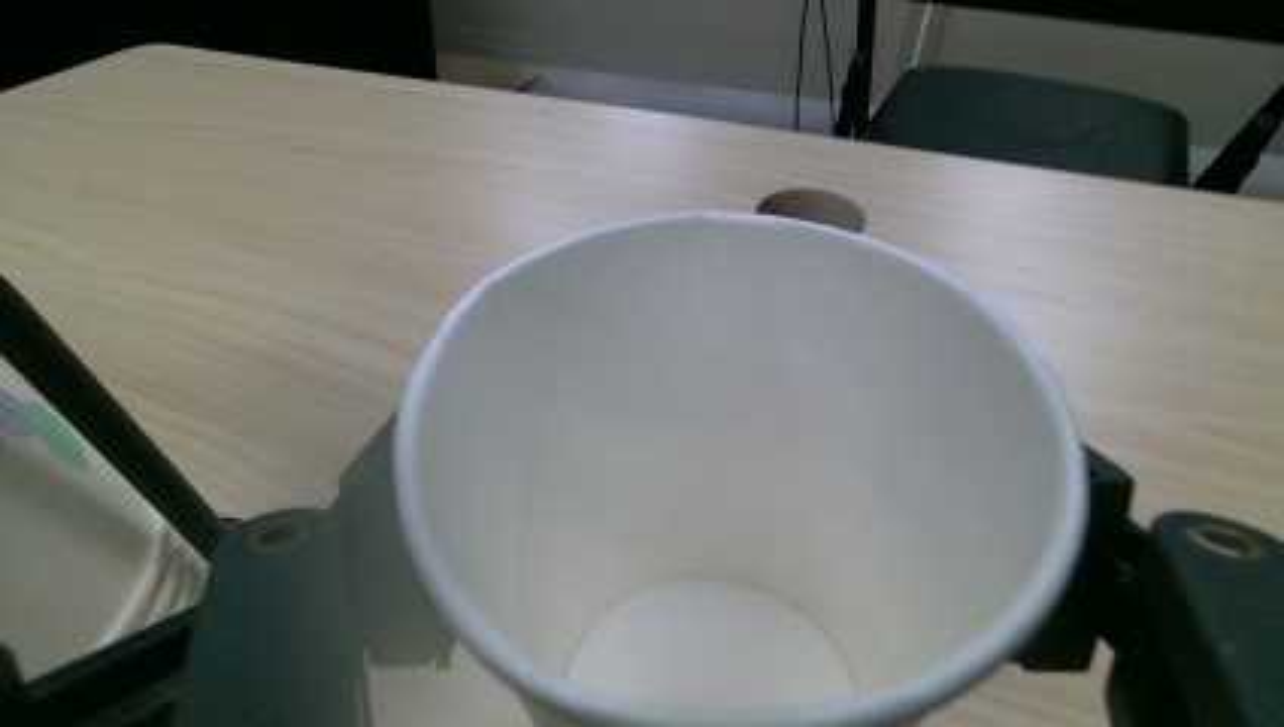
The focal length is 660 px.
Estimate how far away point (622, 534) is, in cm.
11.3
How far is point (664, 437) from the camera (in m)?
0.103
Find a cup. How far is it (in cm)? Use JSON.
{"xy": [743, 455], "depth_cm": 10.5}
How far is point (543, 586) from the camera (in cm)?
9.8
